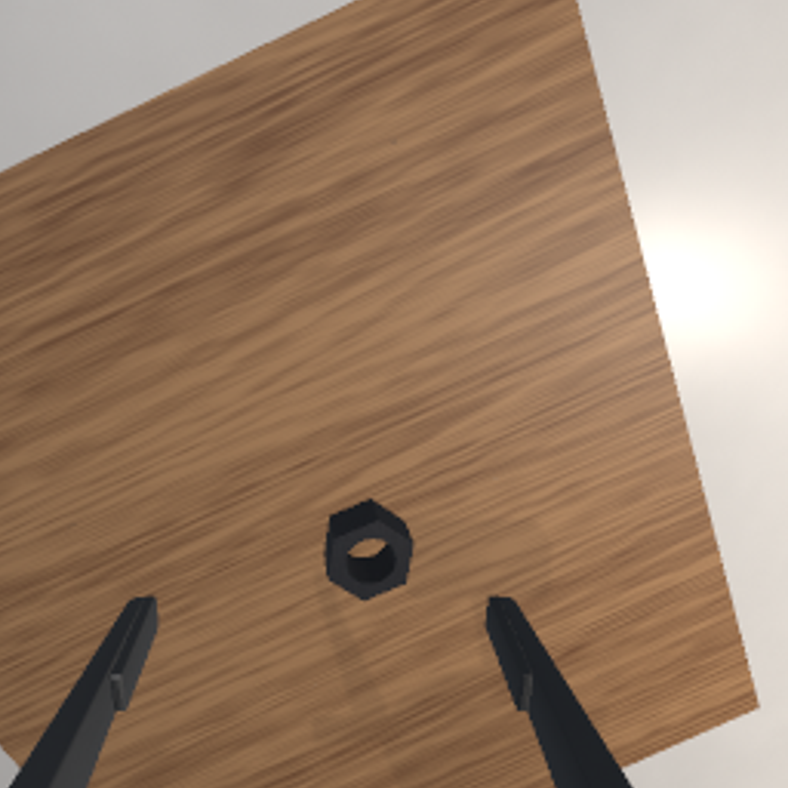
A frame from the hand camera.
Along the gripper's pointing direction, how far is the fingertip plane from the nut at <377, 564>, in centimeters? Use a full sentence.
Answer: Depth-wise, along the approach, the nut at <377, 564> lies in front of the fingers by 10.8 cm.
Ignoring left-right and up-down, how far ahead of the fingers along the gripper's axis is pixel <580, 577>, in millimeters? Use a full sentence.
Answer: Depth-wise, along the approach, pixel <580, 577> lies in front of the fingers by 124 mm.
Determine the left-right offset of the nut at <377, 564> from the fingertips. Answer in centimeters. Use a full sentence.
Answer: Taken left-right from the claw, the nut at <377, 564> is located 2.2 cm right.
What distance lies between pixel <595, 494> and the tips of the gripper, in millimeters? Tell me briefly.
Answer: The distance from the fingertips to pixel <595, 494> is 179 mm.
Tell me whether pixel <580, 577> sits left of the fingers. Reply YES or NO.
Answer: NO
